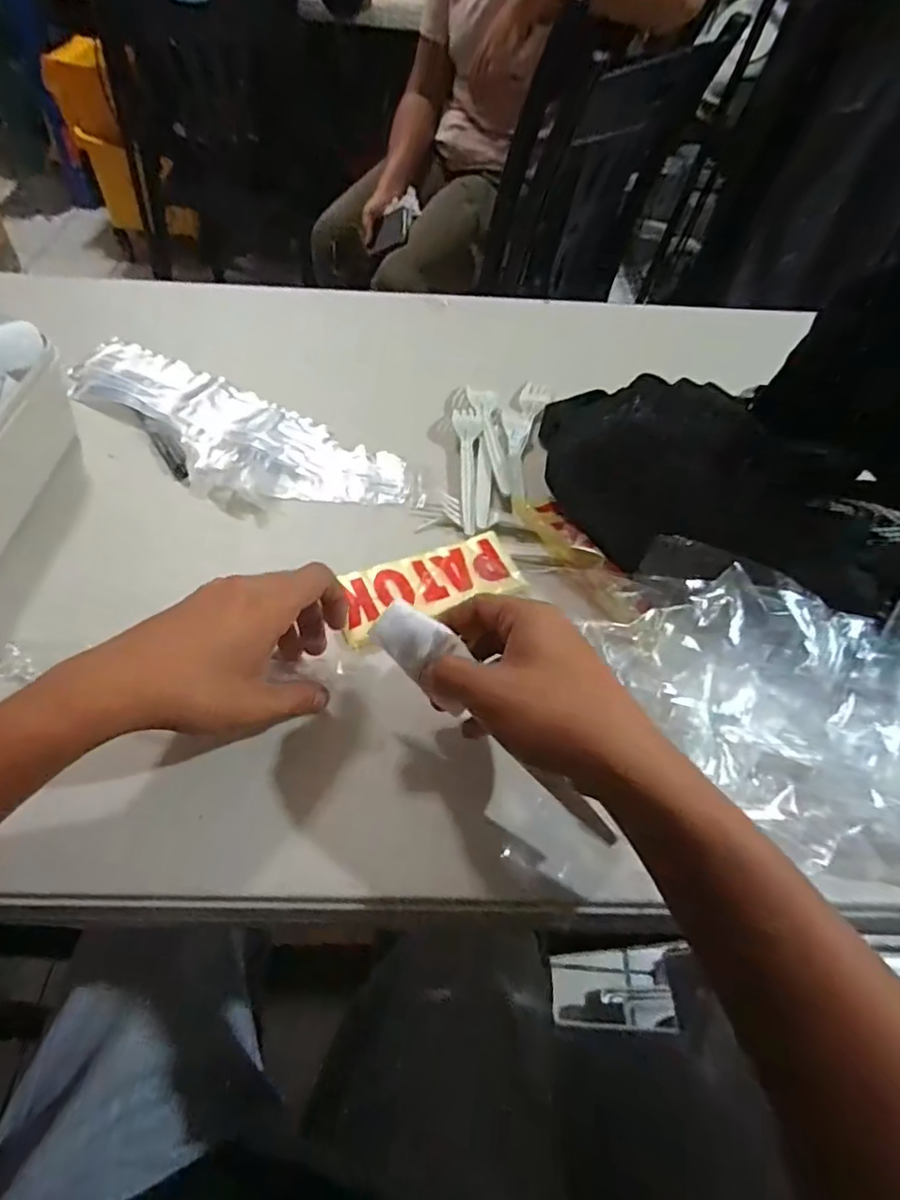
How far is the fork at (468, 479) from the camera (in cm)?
45.5
